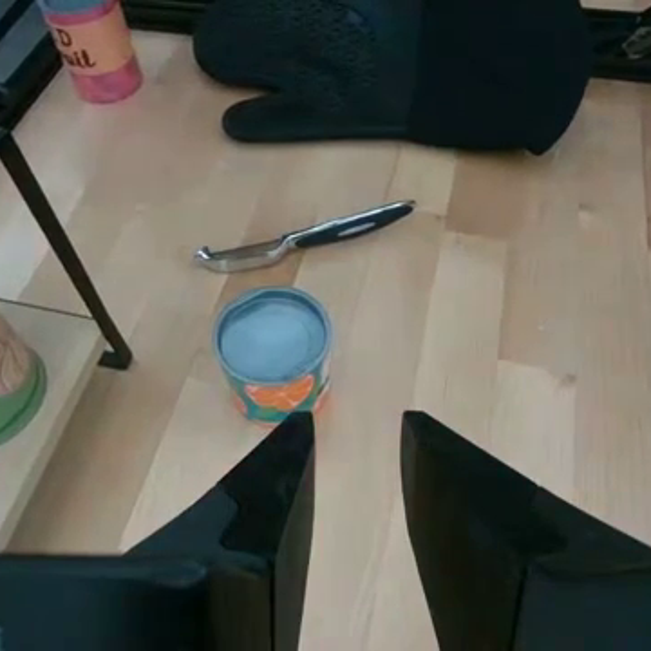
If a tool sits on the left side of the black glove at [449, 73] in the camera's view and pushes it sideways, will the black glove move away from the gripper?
Yes.

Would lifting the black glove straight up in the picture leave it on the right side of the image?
Yes.

